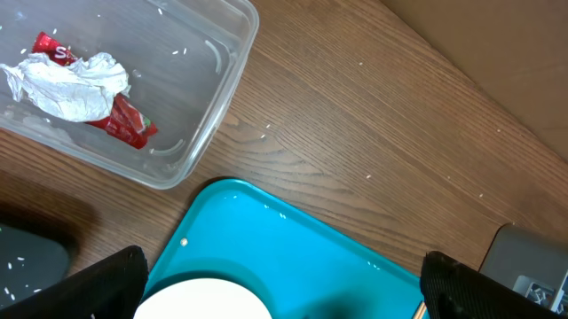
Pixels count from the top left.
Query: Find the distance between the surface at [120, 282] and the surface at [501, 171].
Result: roughly 57.5 cm
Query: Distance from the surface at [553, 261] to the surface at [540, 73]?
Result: roughly 26.0 cm
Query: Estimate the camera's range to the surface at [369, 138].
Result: roughly 41.2 cm
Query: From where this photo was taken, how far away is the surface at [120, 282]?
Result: roughly 8.1 cm
